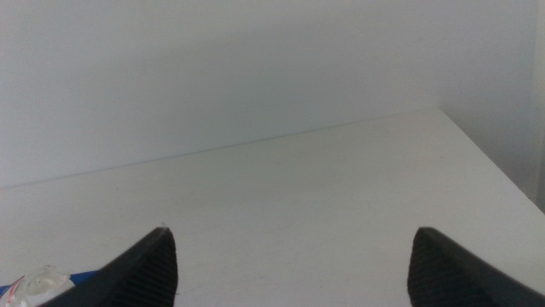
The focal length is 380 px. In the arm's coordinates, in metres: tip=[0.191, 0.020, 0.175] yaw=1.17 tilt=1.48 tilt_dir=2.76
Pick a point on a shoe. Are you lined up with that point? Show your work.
Shoe: at (35, 286)
Going straight down, the gripper lands: below the image
Error right in the image ≈ -0.278 m
Error up in the image ≈ 0.194 m
Image right, in the arm's axes = (cos(yaw), sin(yaw)) = (cos(1.17), sin(1.17)) = (0.390, 0.921)
Image up, in the arm's axes = (-sin(yaw), cos(yaw)) = (-0.921, 0.390)
Move = error right × image right + error up × image up = -0.278 × (0.390, 0.921) + 0.194 × (-0.921, 0.390) = (-0.287, -0.180) m
Goal = tip + move = (0.191, 0.020) + (-0.287, -0.180) = (-0.096, -0.160) m
Length of the move = √((-0.287)² + (-0.180)²) = 0.339 m
Lined up (within 0.02 m)? 0.339 ≥ 0.02, so no
